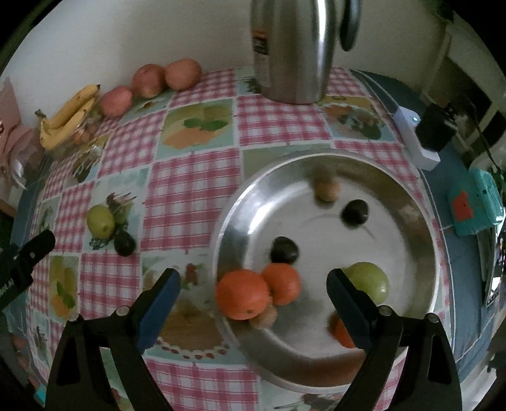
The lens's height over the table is 182 mm.
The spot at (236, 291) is 50 mm above the table.
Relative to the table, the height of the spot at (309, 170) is 18 mm.
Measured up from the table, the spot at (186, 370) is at 0 mm.
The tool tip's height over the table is 49 mm.
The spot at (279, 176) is 22 mm above the table.
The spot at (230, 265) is 17 mm above the table.
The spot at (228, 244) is 22 mm above the table.
